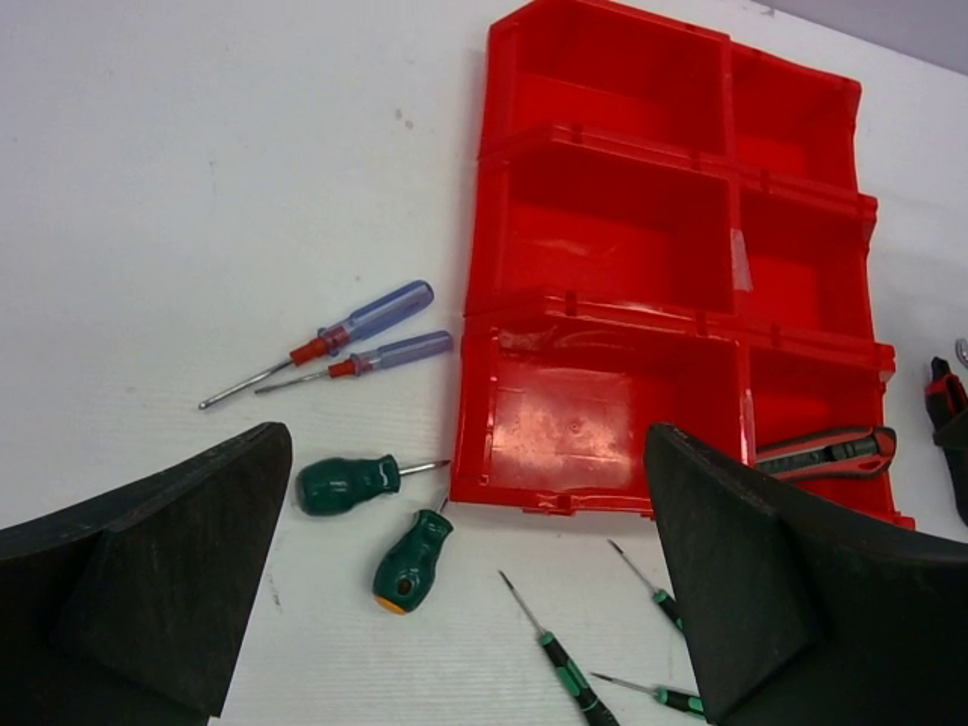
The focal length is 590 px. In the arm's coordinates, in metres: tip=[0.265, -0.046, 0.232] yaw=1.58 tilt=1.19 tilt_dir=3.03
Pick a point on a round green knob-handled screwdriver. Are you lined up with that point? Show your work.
Round green knob-handled screwdriver: pixel (404, 575)
Going straight down, the gripper lands at: (374, 498)
Gap right in the image ≈ 0.018 m
Gap up in the image ≈ -0.043 m
Image right, in the arm's axes = (cos(yaw), sin(yaw)) = (cos(1.58), sin(1.58)) = (-0.009, 1.000)
Image up, in the arm's axes = (-sin(yaw), cos(yaw)) = (-1.000, -0.009)
Move = gap right × image right + gap up × image up = 0.018 × (-0.009, 1.000) + (-0.043) × (-1.000, -0.009) = (0.043, 0.018) m
New position = tip + move = (0.265, -0.046) + (0.043, 0.018) = (0.308, -0.028) m
Length of the move = √(0.043² + 0.018²) = 0.047 m
Lined up (within 0.02 m)? 0.047 ≥ 0.02, so no
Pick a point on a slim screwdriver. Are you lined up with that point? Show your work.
Slim screwdriver: pixel (660, 596)
Going straight down, the gripper lands at: (374, 498)
Gap right in the image ≈ 0.198 m
Gap up in the image ≈ -0.062 m
Image right, in the arm's axes = (cos(yaw), sin(yaw)) = (cos(1.58), sin(1.58)) = (-0.009, 1.000)
Image up, in the arm's axes = (-sin(yaw), cos(yaw)) = (-1.000, -0.009)
Move = gap right × image right + gap up × image up = 0.198 × (-0.009, 1.000) + (-0.062) × (-1.000, -0.009) = (0.060, 0.199) m
New position = tip + move = (0.265, -0.046) + (0.060, 0.199) = (0.325, 0.153) m
Length of the move = √(0.060² + 0.199²) = 0.208 m
Lined up (within 0.02 m)? 0.208 ≥ 0.02, so no
